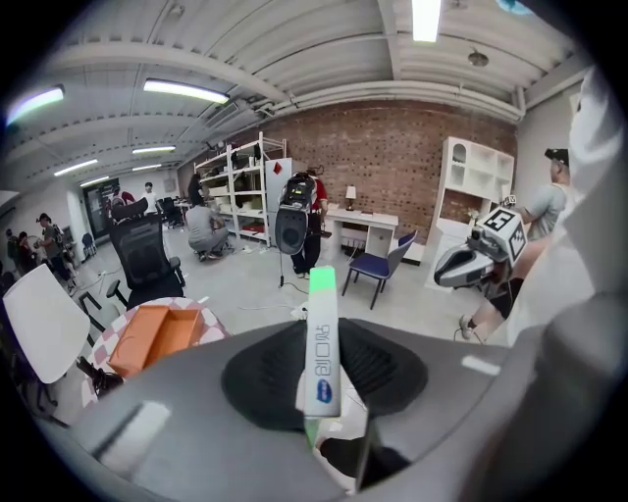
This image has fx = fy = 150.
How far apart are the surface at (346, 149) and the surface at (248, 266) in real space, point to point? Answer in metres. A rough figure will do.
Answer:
2.34
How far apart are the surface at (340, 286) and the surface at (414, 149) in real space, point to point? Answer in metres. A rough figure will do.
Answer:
2.14
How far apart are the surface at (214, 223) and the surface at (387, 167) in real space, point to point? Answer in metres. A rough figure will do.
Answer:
2.83
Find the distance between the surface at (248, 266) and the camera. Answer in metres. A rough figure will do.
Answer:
2.08
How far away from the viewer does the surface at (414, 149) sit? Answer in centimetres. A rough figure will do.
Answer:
161
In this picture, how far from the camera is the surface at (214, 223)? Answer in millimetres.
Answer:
2140
